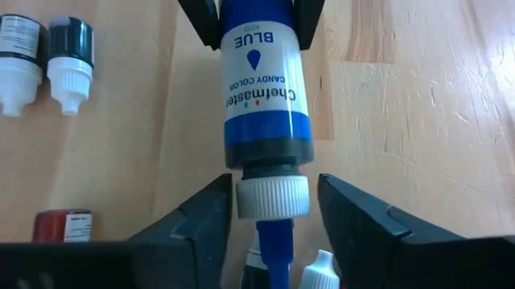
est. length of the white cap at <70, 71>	2.7 centimeters
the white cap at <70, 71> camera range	12.0 centimeters
